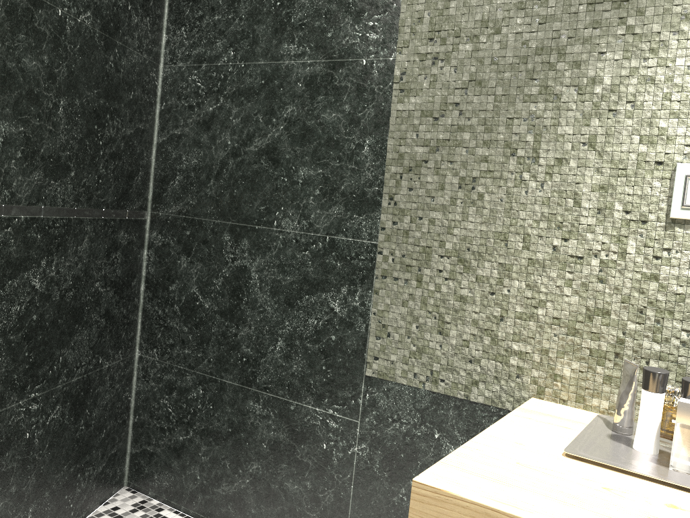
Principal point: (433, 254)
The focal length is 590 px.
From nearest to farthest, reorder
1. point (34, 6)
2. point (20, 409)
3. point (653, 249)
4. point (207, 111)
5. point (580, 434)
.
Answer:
point (580, 434), point (653, 249), point (34, 6), point (20, 409), point (207, 111)

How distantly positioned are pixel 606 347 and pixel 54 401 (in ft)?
5.38

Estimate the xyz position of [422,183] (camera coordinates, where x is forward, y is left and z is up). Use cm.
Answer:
(170, 3, 20)

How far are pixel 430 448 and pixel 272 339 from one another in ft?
2.14

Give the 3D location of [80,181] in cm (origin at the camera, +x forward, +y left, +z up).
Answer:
(181, 108, 23)

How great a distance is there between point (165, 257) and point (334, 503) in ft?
3.59

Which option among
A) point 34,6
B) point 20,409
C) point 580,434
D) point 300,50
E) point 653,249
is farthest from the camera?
point 300,50

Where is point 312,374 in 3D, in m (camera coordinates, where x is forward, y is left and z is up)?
(1.88, 0.38, -0.38)

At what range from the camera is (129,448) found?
2292 mm

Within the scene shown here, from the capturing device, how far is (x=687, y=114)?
1.37 meters

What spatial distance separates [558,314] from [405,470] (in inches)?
25.9

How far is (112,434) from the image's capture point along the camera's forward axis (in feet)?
7.09

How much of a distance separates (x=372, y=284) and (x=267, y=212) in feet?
1.57

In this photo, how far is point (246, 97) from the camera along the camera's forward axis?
6.62 ft

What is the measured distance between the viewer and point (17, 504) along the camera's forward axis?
1.68m

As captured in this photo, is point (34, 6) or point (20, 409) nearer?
point (34, 6)

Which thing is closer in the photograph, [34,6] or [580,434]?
[580,434]

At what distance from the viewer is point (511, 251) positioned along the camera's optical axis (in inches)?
61.8

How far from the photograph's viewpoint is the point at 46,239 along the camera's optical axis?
1.68 m

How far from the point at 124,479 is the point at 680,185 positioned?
88.7 inches

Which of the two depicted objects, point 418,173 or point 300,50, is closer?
point 418,173

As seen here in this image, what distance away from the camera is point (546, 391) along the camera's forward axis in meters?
1.53

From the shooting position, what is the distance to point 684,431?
11.8m
